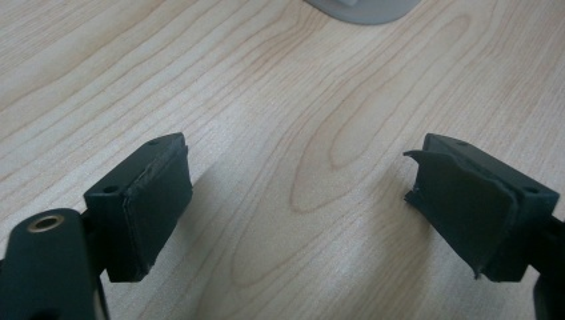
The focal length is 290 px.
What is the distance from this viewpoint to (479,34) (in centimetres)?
13.2

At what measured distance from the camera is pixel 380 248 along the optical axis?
3.71 inches

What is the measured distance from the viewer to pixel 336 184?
0.338 feet

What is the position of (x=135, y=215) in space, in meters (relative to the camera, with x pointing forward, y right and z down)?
(0.062, -0.032, 0.012)

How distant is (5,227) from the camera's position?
97mm

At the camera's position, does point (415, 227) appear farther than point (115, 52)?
No

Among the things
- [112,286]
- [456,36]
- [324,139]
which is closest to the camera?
[112,286]

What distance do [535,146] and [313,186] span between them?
3.42 inches

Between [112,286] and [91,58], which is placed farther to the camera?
[91,58]

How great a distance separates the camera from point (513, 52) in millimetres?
128

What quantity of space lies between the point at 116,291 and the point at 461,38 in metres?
0.170

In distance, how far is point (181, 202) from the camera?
0.093m

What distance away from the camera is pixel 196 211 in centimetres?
9.9

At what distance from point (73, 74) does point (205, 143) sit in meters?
0.068

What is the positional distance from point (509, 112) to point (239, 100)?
0.109 meters

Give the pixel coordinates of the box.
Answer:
(363, 7)

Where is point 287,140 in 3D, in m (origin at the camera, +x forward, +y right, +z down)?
(0.110, 0.002, -0.007)

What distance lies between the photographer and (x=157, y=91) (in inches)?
4.66
